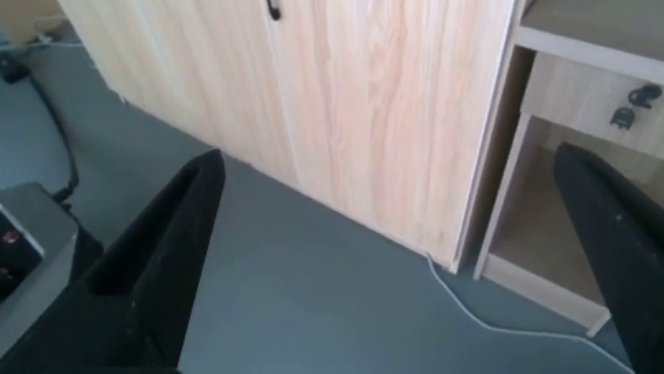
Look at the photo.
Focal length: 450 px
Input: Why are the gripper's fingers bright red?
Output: The gripper's fingers are black, not red.
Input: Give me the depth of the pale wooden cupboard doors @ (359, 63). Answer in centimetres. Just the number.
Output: 73.1
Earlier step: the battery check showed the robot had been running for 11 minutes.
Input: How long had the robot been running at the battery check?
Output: 11 minutes
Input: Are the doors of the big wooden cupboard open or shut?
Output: Shut
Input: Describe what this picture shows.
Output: Two black gripper fingers are held above a grey floor, in front of a pale wooden cupboard and a smaller wooden unit with a drawer, with a thin pale cable on the floor.
